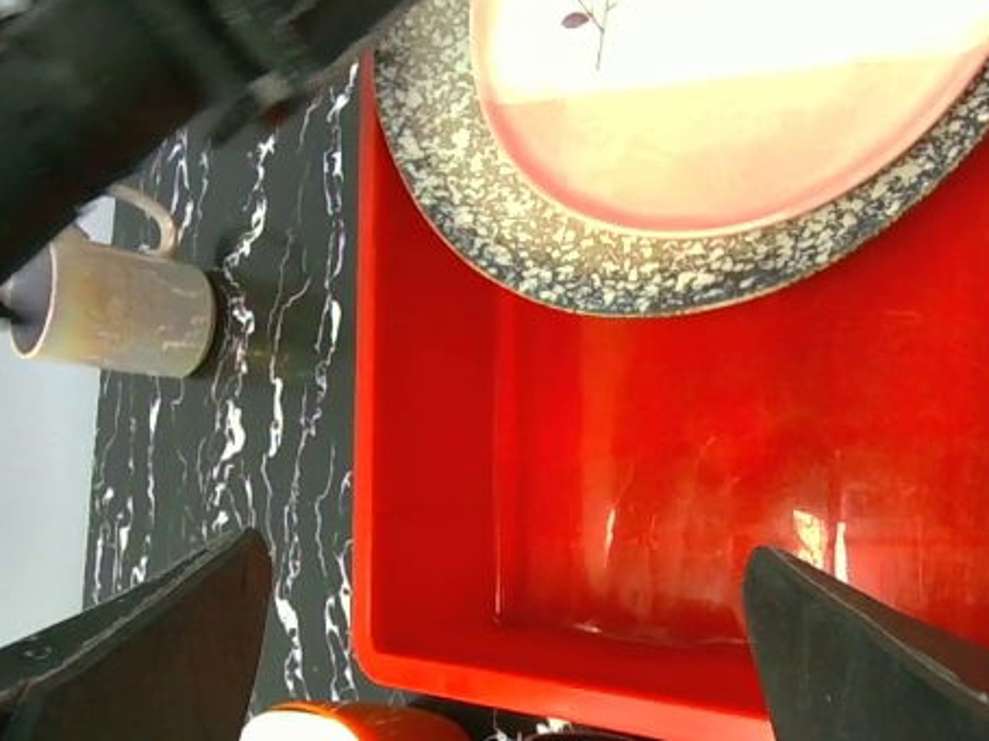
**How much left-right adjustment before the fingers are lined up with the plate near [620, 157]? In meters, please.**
Right: 0.048 meters.

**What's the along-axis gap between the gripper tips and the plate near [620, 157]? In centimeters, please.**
About 22.3 centimeters.

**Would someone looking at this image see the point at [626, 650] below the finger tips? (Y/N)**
Y.

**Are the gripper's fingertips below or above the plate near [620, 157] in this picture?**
Below.

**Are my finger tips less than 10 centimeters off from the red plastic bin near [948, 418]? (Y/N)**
N.

